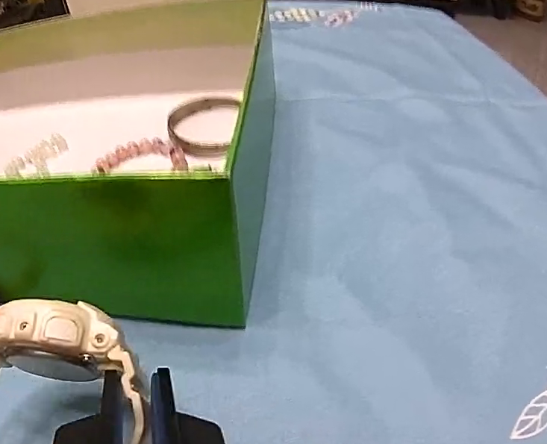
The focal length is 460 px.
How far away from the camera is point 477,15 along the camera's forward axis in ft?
6.46

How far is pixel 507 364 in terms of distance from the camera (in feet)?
0.54

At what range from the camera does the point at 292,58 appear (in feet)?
1.24

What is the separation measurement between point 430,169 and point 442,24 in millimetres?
300

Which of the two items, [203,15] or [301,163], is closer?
[301,163]

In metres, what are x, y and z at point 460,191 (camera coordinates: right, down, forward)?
(0.107, -0.019, 0.244)

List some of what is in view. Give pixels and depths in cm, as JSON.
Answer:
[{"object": "green box", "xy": [72, 236], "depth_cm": 14.9}, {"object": "white watch", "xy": [42, 337], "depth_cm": 10.8}]

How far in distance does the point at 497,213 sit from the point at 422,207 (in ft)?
0.15

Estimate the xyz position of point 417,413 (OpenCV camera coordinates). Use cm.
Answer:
(5.6, 6.6, 15.2)

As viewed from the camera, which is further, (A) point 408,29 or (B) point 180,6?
(A) point 408,29

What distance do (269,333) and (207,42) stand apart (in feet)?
0.69

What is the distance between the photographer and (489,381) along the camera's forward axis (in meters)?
0.16

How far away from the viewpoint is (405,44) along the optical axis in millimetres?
408

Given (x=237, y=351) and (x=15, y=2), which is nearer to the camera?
(x=237, y=351)

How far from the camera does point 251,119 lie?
0.573ft

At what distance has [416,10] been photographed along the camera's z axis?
1.630 ft

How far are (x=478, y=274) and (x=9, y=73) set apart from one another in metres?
0.36

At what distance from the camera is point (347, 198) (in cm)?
23.8
